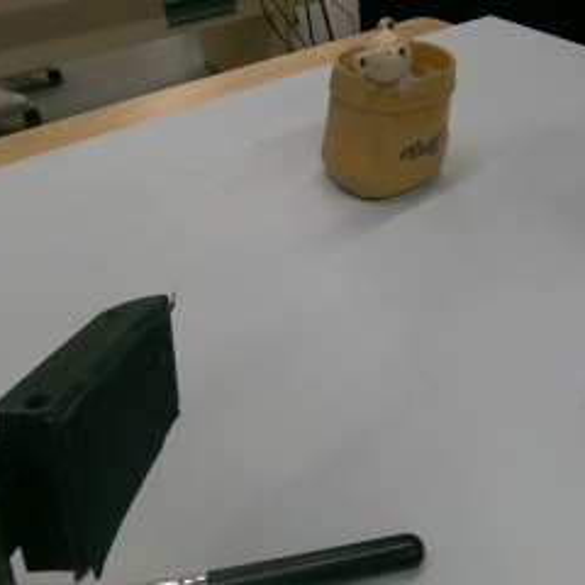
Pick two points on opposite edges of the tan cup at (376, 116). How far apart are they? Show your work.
Actual size ~ 7.6 cm
Endpoints: (329, 111), (448, 126)
Size in the image = sqrt((448 - 329)**2 + (126 - 111)**2) = 120 px
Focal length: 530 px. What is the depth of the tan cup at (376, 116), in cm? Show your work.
Distance = focal length * actual size / size in the image = 530 * 7.6 / 120 = 33.6 cm
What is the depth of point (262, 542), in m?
0.192
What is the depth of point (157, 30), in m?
1.433
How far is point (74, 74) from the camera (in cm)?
201.6
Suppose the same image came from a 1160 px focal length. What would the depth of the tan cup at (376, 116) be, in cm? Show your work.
Distance = focal length * actual size / size in the image = 1160 * 7.6 / 120 = 73.5 cm
